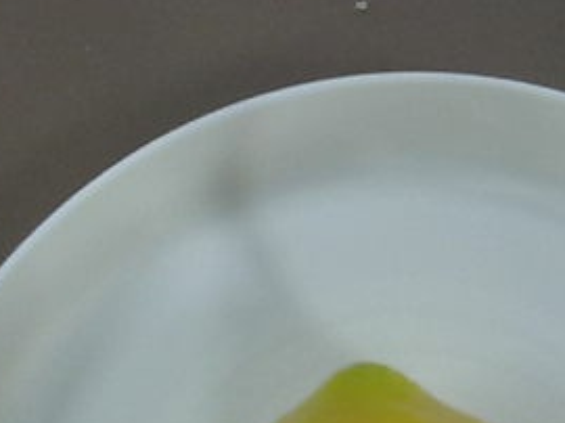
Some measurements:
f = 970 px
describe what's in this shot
A close view of part of a round white dish on a dark brownish surface, with the tip of something yellow-green at the bottom edge.

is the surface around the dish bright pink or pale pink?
Brown

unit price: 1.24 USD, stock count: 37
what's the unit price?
1.24 USD

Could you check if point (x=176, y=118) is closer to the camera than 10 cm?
no

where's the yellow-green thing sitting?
It's in the white dish.

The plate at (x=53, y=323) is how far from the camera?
17.8 cm

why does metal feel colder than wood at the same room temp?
Metal conducts heat away from your skin faster than wood does.

